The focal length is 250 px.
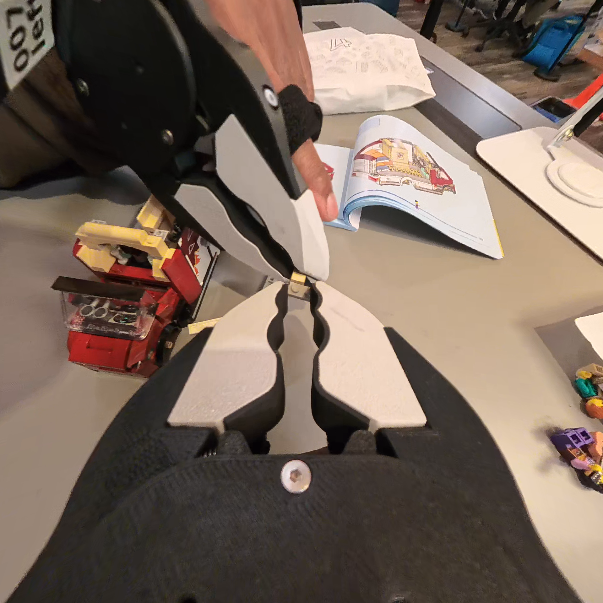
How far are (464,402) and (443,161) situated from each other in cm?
30.7

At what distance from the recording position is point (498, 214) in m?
0.28

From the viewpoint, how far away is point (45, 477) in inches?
5.83

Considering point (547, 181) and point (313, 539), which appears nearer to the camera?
point (313, 539)

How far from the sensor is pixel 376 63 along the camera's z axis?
34.0 centimetres

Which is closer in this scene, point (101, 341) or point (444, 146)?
point (101, 341)

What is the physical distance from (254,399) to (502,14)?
5.37 m

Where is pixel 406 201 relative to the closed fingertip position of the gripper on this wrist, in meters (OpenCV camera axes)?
(0.095, -0.081, 0.081)

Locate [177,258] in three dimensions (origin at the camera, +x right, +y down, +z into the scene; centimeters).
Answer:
(-7.8, -2.7, 15.9)

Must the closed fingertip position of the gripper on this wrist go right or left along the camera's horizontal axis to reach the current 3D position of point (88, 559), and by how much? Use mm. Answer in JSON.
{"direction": "left", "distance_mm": 33}

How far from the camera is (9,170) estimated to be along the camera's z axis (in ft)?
0.72

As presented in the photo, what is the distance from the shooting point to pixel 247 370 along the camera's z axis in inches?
3.06

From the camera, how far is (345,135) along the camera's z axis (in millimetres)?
335

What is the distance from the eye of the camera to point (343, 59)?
33.8 centimetres

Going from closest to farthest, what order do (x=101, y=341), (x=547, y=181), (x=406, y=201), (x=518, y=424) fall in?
(x=101, y=341) → (x=518, y=424) → (x=406, y=201) → (x=547, y=181)

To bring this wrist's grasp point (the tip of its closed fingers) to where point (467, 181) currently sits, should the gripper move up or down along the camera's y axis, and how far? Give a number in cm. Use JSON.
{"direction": "up", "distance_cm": 13.0}

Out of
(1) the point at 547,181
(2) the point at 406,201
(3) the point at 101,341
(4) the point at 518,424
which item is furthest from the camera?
(1) the point at 547,181

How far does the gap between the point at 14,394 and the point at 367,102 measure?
47.5 centimetres

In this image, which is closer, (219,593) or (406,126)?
(219,593)

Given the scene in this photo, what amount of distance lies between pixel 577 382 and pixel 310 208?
0.800 feet

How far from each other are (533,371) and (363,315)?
193 mm

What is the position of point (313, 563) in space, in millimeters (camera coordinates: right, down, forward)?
(2, 41, 40)

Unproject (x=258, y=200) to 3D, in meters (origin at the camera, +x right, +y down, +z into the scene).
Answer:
(-0.021, -0.048, 0.121)

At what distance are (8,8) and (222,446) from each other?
13.6cm

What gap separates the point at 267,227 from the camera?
0.13 meters

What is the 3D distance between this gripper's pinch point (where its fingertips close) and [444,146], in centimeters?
33.8

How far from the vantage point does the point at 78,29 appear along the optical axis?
0.09m
